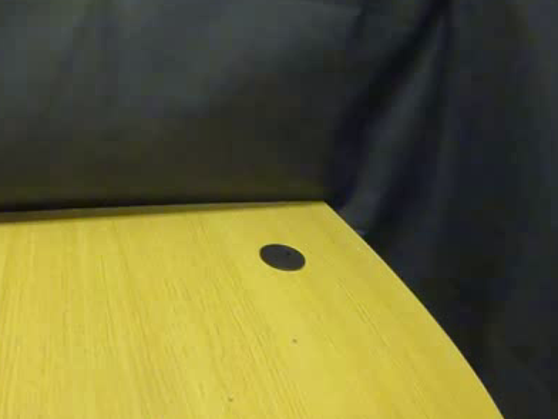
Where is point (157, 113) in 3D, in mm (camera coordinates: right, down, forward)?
(-136, -128, 519)

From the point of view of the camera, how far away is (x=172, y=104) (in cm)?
52.4

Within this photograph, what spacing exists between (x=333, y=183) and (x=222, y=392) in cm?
44.8

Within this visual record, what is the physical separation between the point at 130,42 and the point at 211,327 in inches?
13.60

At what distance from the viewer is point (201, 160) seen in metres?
0.59

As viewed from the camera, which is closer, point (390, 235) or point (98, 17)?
point (98, 17)

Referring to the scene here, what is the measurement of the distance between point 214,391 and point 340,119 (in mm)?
464

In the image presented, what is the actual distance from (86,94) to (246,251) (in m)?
0.28

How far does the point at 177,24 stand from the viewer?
18.72 inches

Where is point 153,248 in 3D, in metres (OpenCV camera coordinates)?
(-0.147, 0.052, 0.519)

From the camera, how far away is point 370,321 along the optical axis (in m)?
0.50

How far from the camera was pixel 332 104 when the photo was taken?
0.64 m

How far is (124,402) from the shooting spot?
12.17 inches

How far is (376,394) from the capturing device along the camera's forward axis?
0.40 meters

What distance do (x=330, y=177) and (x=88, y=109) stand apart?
0.39 metres

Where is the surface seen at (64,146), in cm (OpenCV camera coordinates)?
(-23.9, -8.6, 47.9)

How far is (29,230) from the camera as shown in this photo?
487mm

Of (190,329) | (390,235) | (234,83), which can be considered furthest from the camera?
(390,235)

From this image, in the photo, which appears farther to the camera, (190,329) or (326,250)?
(326,250)

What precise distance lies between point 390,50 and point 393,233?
0.31 m

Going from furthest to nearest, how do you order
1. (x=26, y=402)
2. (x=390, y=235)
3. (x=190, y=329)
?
(x=390, y=235) > (x=190, y=329) > (x=26, y=402)

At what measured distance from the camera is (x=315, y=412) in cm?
35.9
